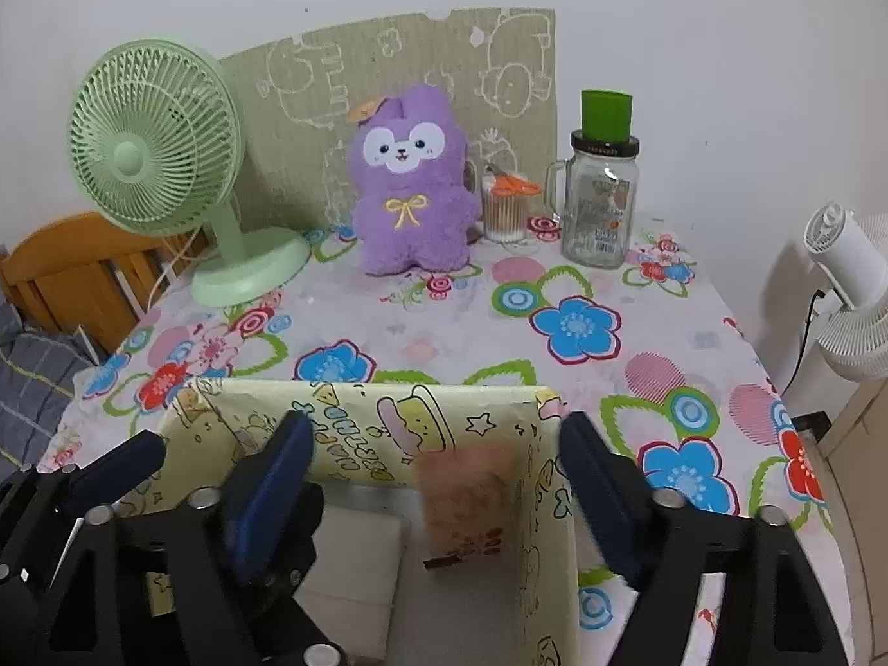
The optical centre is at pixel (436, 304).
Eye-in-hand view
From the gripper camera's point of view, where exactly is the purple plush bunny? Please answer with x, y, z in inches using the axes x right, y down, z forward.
-0.8, -4.2, 15.6

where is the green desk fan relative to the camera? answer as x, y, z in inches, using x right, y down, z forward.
-9.9, -6.0, 10.5

